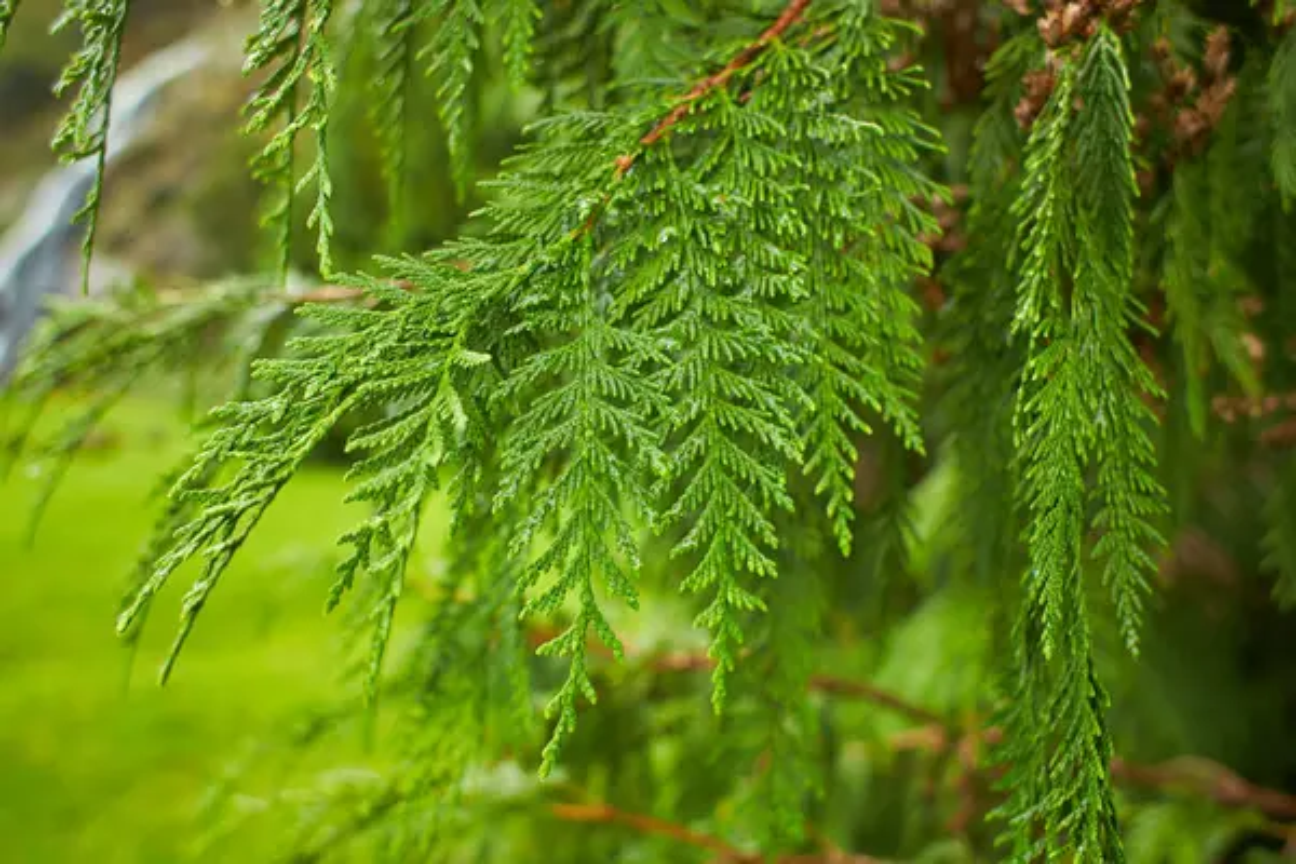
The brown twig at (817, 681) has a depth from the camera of 22.5 in.
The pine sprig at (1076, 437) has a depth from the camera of 13.7 in.
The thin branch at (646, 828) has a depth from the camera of 22.0 in.
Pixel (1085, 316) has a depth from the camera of 14.1 in.
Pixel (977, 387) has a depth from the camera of 16.3 in.
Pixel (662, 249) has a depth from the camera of 14.2 in.
